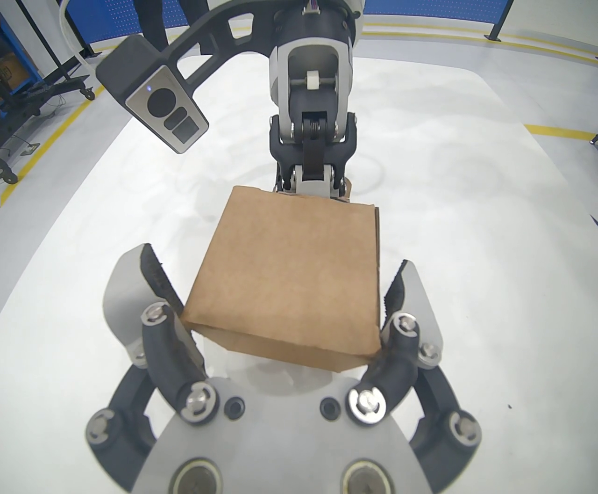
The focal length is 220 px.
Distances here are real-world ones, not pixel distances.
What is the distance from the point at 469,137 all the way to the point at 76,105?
8.846 feet

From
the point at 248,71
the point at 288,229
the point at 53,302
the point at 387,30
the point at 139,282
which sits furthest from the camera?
the point at 387,30

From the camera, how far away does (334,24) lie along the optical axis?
0.389 ft

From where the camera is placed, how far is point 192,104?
0.146 meters

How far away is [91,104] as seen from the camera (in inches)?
67.48

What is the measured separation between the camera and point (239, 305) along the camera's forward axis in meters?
0.091

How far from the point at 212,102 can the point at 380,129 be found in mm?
253

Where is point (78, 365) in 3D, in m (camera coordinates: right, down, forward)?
(-0.151, 0.083, 0.151)

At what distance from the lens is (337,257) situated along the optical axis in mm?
103

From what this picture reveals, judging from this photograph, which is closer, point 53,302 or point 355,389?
point 355,389

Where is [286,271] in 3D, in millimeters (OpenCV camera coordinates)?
(0, 9, 99)

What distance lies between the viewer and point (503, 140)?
284 millimetres

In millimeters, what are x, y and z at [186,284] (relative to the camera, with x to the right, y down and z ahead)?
(-82, 27, 184)

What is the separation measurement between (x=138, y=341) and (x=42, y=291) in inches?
7.39

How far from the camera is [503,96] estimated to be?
1465 millimetres

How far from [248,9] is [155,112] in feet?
0.278

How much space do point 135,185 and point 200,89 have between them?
230mm

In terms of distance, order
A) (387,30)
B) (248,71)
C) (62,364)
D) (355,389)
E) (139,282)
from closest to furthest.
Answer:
(355,389), (139,282), (62,364), (248,71), (387,30)

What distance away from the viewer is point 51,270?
19.3cm

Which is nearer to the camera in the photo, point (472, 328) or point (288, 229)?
point (288, 229)

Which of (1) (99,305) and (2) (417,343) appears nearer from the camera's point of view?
(2) (417,343)

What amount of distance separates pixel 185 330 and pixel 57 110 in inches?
110.85

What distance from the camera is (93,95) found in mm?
1742
